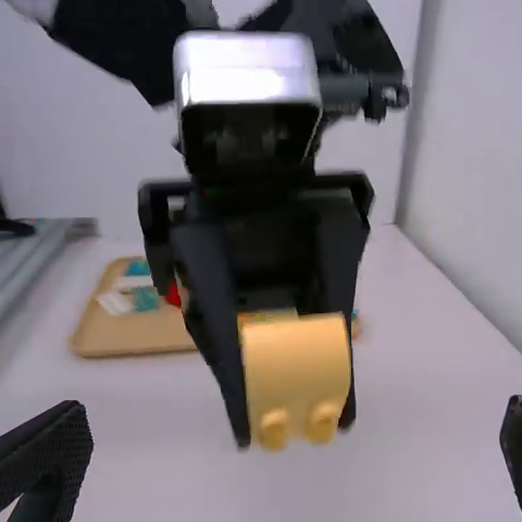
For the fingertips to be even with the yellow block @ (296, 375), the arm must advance 1.1 in.
